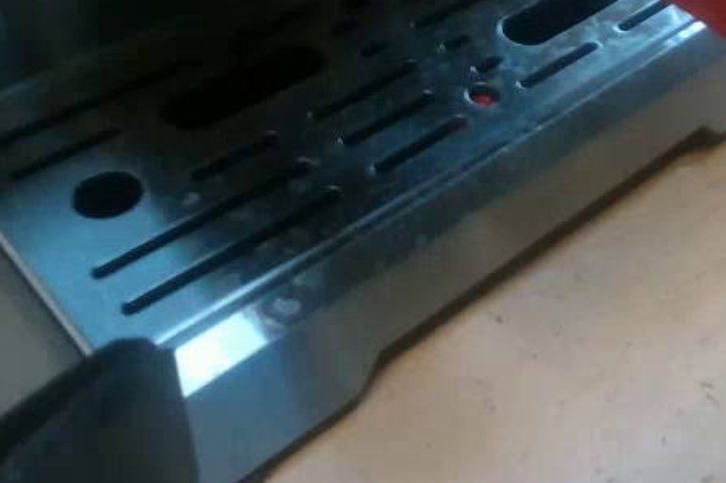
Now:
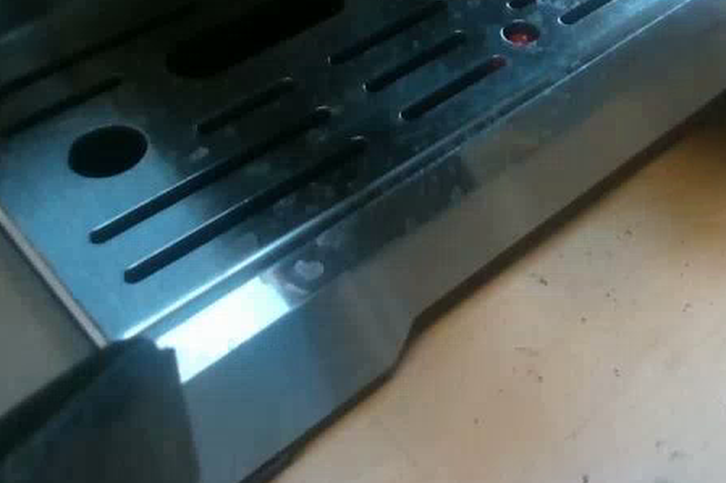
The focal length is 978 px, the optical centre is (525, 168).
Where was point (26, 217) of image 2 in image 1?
[33, 253]
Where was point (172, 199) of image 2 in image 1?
[165, 240]
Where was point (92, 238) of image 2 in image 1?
[93, 274]
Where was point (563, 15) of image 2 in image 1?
[522, 79]
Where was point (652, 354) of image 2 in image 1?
[595, 389]
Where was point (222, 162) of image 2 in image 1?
[211, 207]
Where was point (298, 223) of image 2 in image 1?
[277, 265]
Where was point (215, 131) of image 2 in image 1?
[206, 179]
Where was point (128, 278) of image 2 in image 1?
[125, 311]
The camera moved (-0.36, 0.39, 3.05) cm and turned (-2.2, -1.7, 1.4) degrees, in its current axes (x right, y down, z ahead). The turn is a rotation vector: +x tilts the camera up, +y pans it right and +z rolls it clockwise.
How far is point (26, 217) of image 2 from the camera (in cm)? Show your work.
In image 1: (33, 253)
Lens distortion: small
Without the rotation = (33, 253) rotated by (2.2, 1.7, -1.4) degrees = (72, 226)
Parallax in x = 72 − 26 = 46 px
Pixels from centre = 72 − 525 = -453 px
Depth = (focal length × move right − pixels from centre × move ahead) / parallax = (978 × (-0.36) − (-453) × 3.05) / 46 = (-352.08 − (-1381.65)) / 46 = 1029.57 / 46 = 22.4 cm
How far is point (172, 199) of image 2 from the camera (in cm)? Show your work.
In image 1: (165, 240)
Lens distortion: small
Without the rotation = (165, 240) rotated by (2.2, 1.7, -1.4) degrees = (200, 210)
Parallax in x = 200 − 172 = 28 px
Pixels from centre = 200 − 525 = -325 px
Depth = (focal length × move right − pixels from centre × move ahead) / parallax = (978 × (-0.36) − (-325) × 3.05) / 28 = (-352.08 − (-991.25)) / 28 = 639.17 / 28 = 22.8 cm
